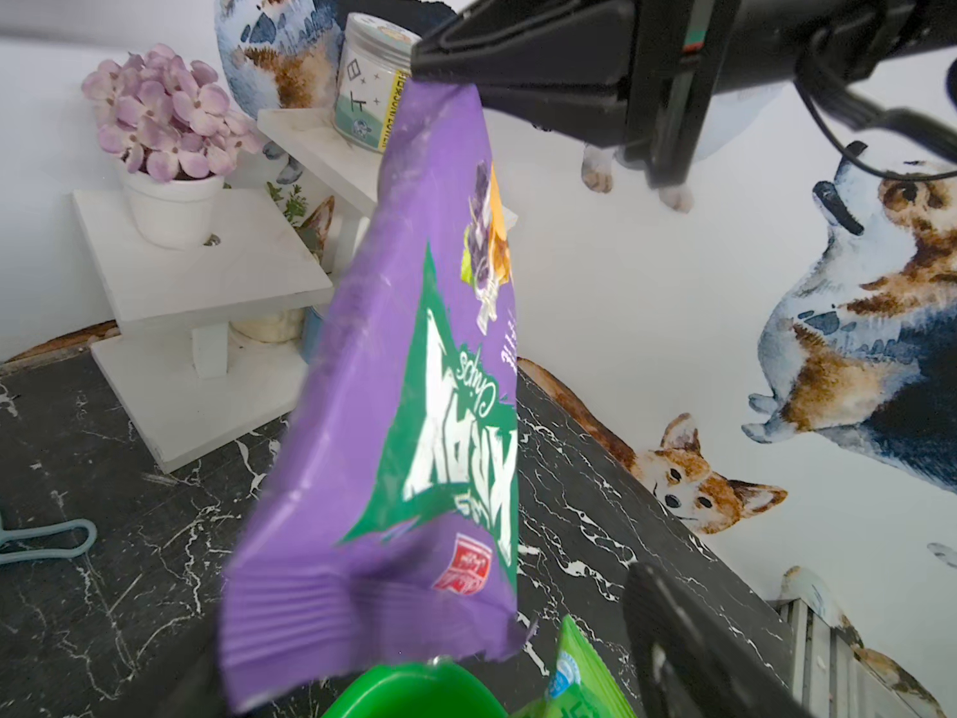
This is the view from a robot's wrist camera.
Check whether the green bag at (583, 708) lies right of the TCP. (Y/N) Y
The green bag: does the gripper go up or down in its camera picture to point straight at it? Down
Project the fingertip-to-green bag vector onto the approach axis: how long is it? Round it. About 0.04 m
